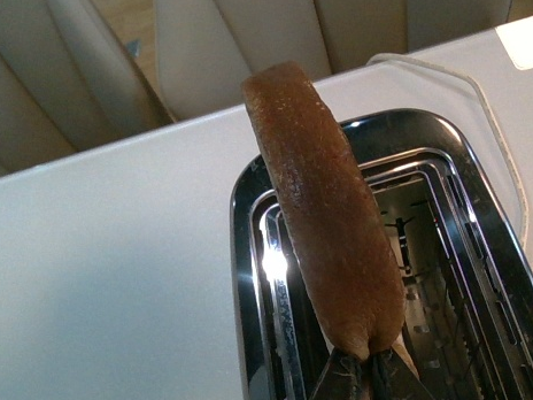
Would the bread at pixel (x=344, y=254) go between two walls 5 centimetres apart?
Yes.

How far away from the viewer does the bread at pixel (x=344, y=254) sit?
Approximately 97 millimetres.

